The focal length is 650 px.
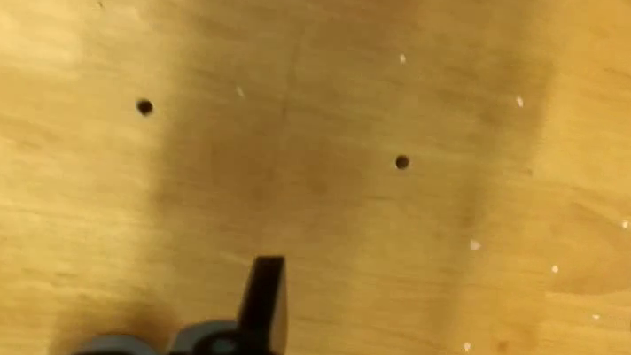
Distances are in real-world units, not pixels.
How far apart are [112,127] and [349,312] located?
0.193 meters

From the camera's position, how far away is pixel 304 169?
42.5cm

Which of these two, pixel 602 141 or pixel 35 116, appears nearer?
pixel 35 116

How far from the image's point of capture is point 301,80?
1.376 feet

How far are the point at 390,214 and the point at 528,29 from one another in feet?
0.508

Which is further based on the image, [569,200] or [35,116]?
[569,200]

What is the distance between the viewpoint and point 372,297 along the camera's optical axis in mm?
439

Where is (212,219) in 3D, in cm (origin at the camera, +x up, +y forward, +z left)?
(-2.8, 41.9, 6.6)

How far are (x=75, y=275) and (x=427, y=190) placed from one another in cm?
23.1

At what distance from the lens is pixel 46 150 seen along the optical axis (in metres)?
0.400

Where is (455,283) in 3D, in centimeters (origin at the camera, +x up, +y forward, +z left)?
(-7.4, 44.6, -9.8)

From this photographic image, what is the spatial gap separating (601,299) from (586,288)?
1.6cm

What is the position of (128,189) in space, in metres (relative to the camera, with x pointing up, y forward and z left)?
(-0.008, 0.409, 0.115)

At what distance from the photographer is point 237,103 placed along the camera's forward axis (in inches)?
16.34

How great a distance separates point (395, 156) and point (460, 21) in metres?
0.097

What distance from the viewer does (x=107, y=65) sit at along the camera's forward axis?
0.404m

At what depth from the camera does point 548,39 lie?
1.448 ft

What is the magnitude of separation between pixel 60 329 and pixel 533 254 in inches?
12.55

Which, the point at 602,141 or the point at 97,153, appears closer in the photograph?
the point at 97,153

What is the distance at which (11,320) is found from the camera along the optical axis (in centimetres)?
39.8

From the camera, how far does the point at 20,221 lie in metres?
0.396
